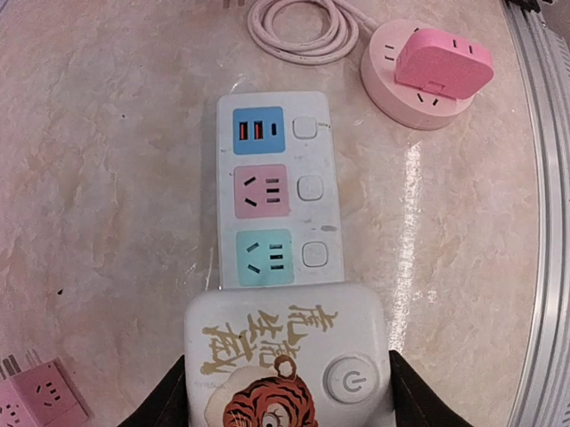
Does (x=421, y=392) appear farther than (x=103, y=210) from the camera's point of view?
No

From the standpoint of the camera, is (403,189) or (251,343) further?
(403,189)

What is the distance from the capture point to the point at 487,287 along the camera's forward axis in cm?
22.6

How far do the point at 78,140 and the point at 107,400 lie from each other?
8.73 inches

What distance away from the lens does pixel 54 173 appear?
22.4 centimetres

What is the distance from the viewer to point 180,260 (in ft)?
0.718

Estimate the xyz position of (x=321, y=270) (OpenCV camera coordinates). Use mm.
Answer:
(22, 35, 192)

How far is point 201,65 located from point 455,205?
0.245 m

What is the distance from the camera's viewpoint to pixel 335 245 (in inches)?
7.65

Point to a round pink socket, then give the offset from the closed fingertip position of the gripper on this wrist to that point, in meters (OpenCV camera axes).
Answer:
(393,84), offset (0.081, -0.150, 0.123)

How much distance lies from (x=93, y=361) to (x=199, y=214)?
15.2 centimetres

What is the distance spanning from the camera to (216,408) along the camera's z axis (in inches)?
2.67

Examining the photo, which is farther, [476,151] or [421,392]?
[476,151]

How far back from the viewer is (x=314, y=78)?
0.809ft

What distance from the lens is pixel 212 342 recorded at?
74 mm

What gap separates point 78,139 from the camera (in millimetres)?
229

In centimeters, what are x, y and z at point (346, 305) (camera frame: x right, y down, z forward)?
(1.6, 2.4, 8.0)

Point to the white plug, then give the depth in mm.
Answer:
(283,342), 75 mm

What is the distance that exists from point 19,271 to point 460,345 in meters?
0.388
